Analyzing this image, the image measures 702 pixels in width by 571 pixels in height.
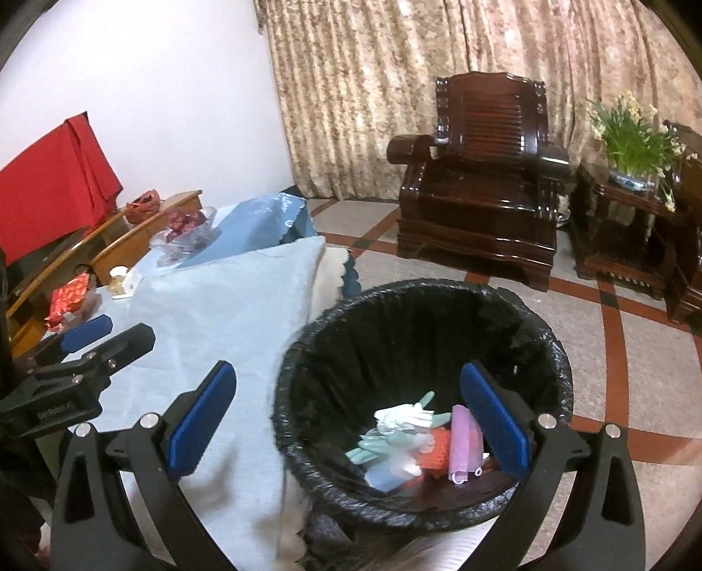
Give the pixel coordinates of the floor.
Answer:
[653, 375]

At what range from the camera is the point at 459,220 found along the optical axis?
113.5cm

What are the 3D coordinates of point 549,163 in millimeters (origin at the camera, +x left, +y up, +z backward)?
(-740, 455, -752)

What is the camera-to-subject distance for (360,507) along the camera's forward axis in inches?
6.75

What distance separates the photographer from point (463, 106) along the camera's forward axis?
1.305m

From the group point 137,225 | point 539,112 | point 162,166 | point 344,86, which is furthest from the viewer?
point 344,86

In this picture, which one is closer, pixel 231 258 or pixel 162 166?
pixel 231 258

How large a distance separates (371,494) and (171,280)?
2.204ft

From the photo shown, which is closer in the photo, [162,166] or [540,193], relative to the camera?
[540,193]

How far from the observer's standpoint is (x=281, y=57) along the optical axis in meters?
1.822

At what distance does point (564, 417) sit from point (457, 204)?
1063 mm

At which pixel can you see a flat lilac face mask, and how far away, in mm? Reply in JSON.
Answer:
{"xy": [465, 447], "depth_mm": 321}

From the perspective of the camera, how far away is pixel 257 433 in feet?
0.870

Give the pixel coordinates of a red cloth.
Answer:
(52, 182)

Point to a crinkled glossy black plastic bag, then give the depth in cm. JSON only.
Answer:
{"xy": [420, 335], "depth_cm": 42.0}

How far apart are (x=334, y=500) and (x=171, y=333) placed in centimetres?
44.6

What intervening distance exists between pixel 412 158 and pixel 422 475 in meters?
1.198

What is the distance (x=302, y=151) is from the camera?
2.361 metres

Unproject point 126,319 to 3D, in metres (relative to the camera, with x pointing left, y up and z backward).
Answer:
(0.581, -0.086, -0.531)

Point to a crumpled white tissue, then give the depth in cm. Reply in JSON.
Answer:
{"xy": [404, 416], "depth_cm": 39.1}

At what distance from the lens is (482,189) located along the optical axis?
1169 millimetres

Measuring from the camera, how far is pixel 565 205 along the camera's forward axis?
1294mm
